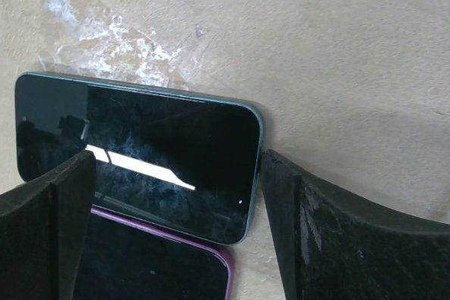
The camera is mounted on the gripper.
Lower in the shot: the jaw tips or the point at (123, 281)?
the point at (123, 281)
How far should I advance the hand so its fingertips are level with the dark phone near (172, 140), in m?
approximately 0.012 meters
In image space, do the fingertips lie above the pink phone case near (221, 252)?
yes
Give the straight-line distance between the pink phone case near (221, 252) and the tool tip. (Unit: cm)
approximately 5.5 centimeters
